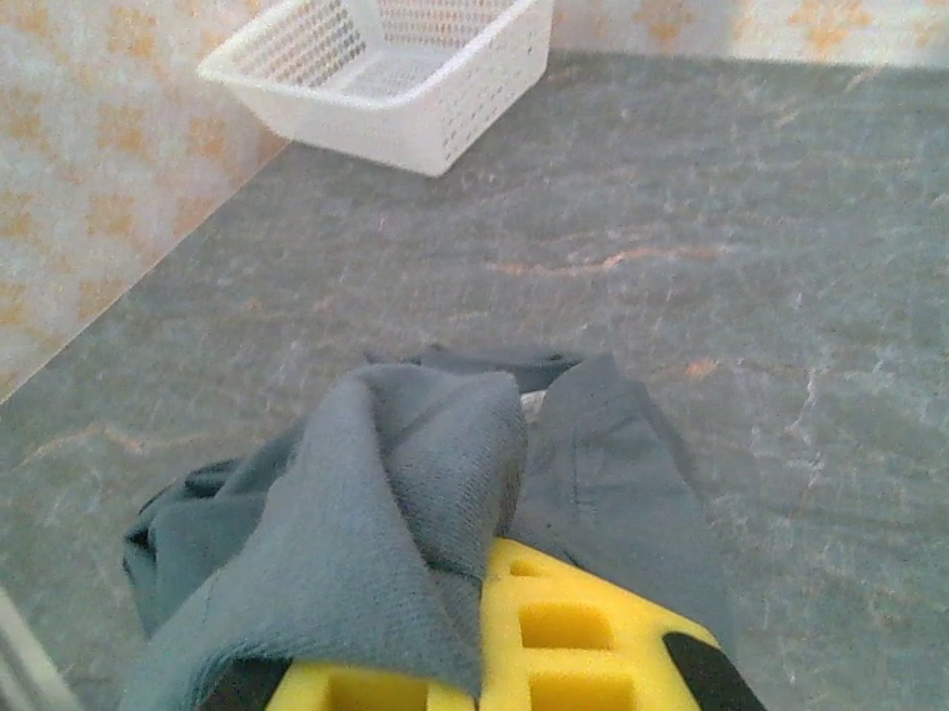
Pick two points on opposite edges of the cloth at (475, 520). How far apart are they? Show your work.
Real size ≈ 32.2 cm
Opposite edges: (126, 537), (700, 510)
Size in pixels = sqrt((700 - 126)^2 + (537 - 510)^2) = 575 px
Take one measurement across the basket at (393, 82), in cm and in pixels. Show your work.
Real size ≈ 30.5 cm
Opposite edges: (230, 88), (528, 88)
Size in pixels = 528 - 230 = 298 px
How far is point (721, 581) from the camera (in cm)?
27.3
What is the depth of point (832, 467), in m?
0.30
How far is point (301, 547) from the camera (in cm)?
6.7
